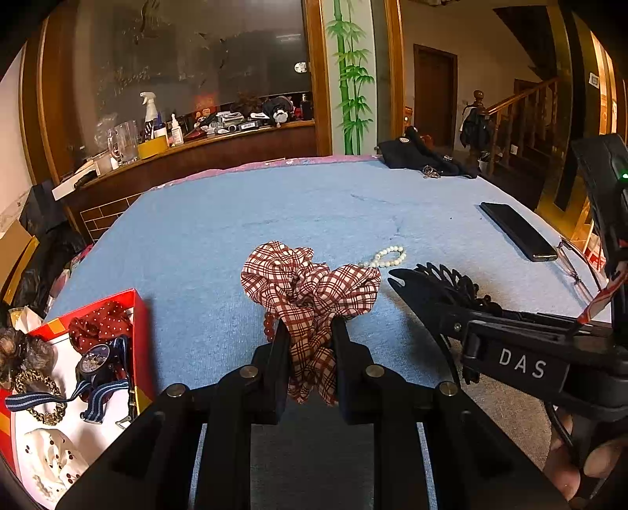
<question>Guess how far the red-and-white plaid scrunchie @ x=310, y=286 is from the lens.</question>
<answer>Approximately 4.8 inches.</answer>
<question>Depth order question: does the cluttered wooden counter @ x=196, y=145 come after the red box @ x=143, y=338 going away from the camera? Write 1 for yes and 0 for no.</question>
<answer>1</answer>
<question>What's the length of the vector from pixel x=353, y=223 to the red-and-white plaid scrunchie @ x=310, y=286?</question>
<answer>My estimate is 8.4 inches.</answer>
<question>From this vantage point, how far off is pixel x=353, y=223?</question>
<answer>Roughly 12.5 inches.</answer>
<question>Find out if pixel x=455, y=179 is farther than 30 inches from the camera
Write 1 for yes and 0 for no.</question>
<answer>0</answer>
